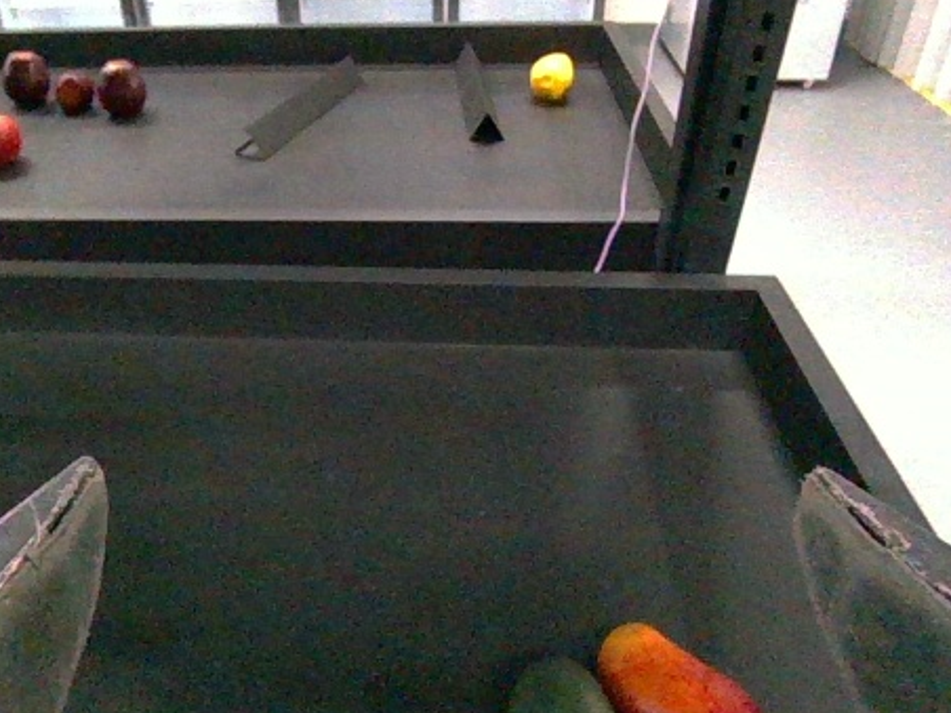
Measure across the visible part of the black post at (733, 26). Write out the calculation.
True span: about 7.4 cm
Edges: (694, 20), (785, 36)
Apparent span = sqrt((785 - 694)^2 + (36 - 20)^2) = 92 px
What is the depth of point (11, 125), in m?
1.233
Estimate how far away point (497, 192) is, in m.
1.110
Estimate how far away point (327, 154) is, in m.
1.235
